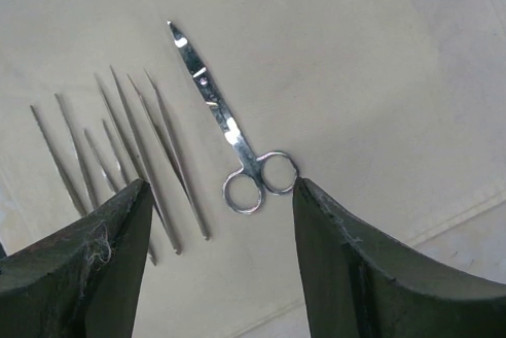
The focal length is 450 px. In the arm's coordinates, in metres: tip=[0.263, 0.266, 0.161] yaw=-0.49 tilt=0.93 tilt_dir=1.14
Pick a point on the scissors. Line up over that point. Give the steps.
Scissors: at (253, 162)
Spot straight below the gripper: (242, 171)
Gap right in the picture ~ 0.007 m
Gap up in the picture ~ 0.006 m
Picture right, in the arm's axes = (cos(yaw), sin(yaw)) = (cos(-0.49), sin(-0.49)) = (0.882, -0.471)
Picture up, in the arm's axes = (-sin(yaw), cos(yaw)) = (0.471, 0.882)
Move = gap right * picture right + gap up * picture up = 0.007 * (0.882, -0.471) + 0.006 * (0.471, 0.882) = (0.009, 0.002) m
New position = tip + move = (0.263, 0.266) + (0.009, 0.002) = (0.272, 0.268) m
Length of the move = sqrt(0.009**2 + 0.002**2) = 0.009 m
Lined up to begin with (within 0.02 m)? 0.009 < 0.02, so yes
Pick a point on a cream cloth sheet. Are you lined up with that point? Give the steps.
Cream cloth sheet: at (420, 18)
Spot straight below the gripper: (242, 171)
Gap right in the picture ~ 0.113 m
Gap up in the picture ~ 0.099 m
Picture right, in the arm's axes = (cos(yaw), sin(yaw)) = (cos(-0.49), sin(-0.49)) = (0.882, -0.471)
Picture up, in the arm's axes = (-sin(yaw), cos(yaw)) = (0.471, 0.882)
Move = gap right * picture right + gap up * picture up = 0.113 * (0.882, -0.471) + 0.099 * (0.471, 0.882) = (0.146, 0.034) m
New position = tip + move = (0.263, 0.266) + (0.146, 0.034) = (0.409, 0.300) m
Length of the move = sqrt(0.146**2 + 0.034**2) = 0.150 m
Lined up (within 0.02 m)? 0.150 >= 0.02, so no
